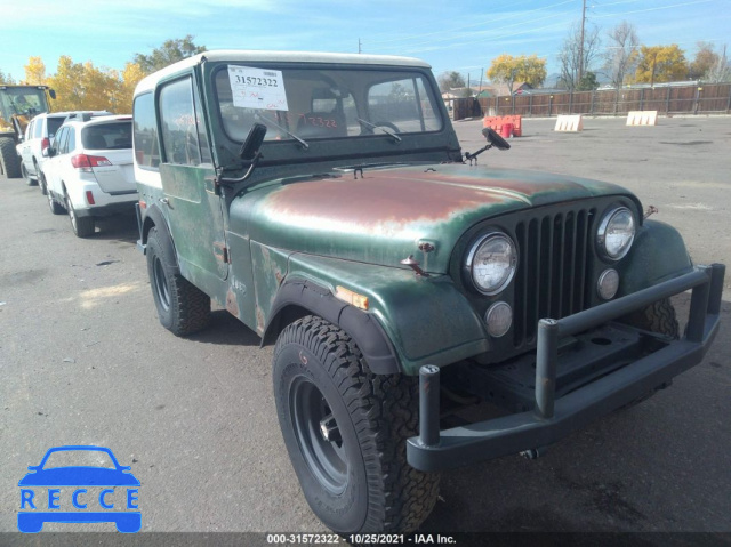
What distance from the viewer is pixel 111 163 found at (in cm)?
787

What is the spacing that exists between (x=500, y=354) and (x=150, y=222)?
135 inches

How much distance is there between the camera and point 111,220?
32.7ft

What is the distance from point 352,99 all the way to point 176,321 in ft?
7.37

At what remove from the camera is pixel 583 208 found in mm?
2279

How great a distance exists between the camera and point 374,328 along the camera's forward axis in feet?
6.04

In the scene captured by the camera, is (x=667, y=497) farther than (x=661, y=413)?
No

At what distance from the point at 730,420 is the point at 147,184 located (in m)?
4.34

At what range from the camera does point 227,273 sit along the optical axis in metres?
3.19

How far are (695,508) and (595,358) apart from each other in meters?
0.84

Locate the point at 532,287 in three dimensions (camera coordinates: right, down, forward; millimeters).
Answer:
(676, 55, 2188)

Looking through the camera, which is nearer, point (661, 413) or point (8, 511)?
point (8, 511)

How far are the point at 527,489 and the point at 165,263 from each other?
2979 mm

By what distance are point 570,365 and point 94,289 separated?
17.6ft

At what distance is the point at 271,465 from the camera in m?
2.80

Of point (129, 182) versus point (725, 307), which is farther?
point (129, 182)

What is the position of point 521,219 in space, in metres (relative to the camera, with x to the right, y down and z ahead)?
(0.60, -0.21, 2.09)

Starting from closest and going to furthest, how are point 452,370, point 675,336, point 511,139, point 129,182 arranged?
1. point 452,370
2. point 675,336
3. point 129,182
4. point 511,139

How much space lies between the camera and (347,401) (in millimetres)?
1930

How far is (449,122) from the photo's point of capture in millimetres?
3854

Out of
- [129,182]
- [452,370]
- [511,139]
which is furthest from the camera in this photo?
[511,139]

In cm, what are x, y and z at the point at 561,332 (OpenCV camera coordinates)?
(64, 19, 177)

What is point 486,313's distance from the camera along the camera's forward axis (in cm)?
202
